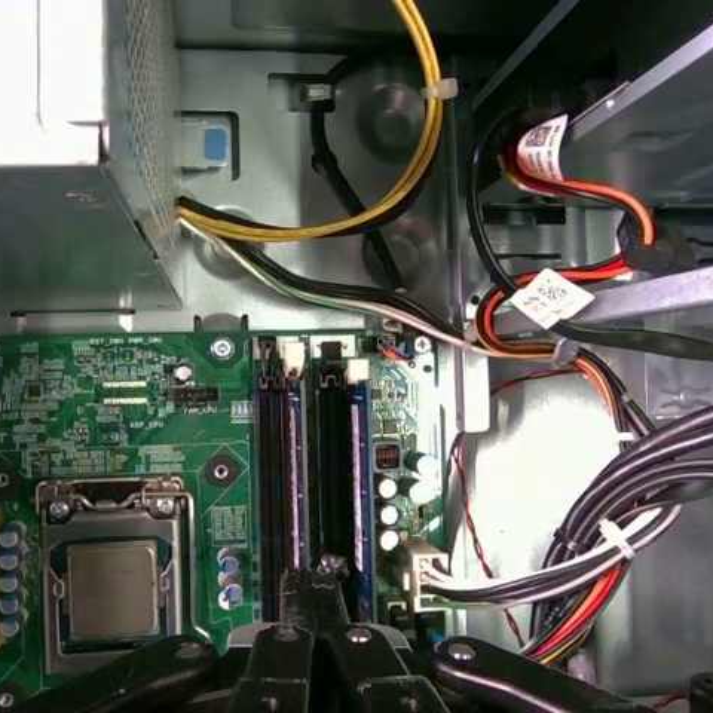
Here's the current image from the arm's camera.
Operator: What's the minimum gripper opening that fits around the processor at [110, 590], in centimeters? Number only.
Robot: 3.0
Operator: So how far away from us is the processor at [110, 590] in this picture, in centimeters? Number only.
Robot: 19.8
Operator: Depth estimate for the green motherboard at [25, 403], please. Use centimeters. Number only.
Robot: 20.3
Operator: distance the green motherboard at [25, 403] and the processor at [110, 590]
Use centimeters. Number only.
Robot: 7.0
